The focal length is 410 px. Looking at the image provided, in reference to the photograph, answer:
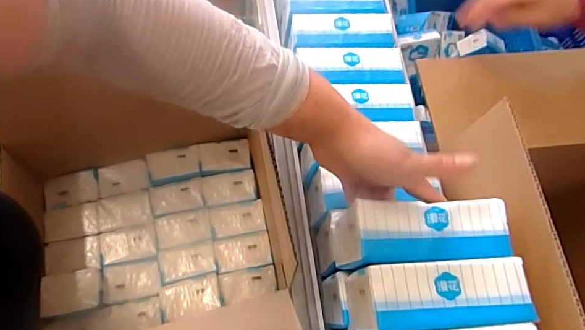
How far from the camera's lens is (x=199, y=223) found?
631 millimetres

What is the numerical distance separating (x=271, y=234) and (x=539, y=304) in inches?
13.81

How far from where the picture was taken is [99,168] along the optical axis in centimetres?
65.0

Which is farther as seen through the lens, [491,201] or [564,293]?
[491,201]

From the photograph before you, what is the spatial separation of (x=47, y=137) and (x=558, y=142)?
0.708m

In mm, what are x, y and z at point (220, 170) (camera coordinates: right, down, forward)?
(-120, 9, 668)

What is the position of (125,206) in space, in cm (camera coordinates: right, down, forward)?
(-26.9, 6.7, 63.2)

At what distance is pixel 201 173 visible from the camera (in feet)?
2.173

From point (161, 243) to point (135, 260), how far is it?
1.80 inches

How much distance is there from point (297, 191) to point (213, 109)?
251mm

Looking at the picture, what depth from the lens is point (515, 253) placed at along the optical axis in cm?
38.7

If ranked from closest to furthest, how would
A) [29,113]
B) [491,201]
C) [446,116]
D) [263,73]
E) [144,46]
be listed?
1. [144,46]
2. [263,73]
3. [491,201]
4. [29,113]
5. [446,116]

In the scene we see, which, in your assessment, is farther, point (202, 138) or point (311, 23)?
point (202, 138)

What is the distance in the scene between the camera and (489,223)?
39.3 centimetres

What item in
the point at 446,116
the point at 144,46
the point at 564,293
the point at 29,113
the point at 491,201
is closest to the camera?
the point at 144,46

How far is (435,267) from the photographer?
371 mm

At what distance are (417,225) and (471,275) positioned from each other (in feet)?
0.200

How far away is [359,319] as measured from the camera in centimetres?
38.3

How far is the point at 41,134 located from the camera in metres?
0.548

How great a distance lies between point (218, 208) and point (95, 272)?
204mm

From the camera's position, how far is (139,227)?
620 millimetres

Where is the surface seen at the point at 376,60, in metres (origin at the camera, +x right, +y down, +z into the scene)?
(0.109, -0.138, 0.558)

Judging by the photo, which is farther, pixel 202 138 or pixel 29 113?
pixel 202 138
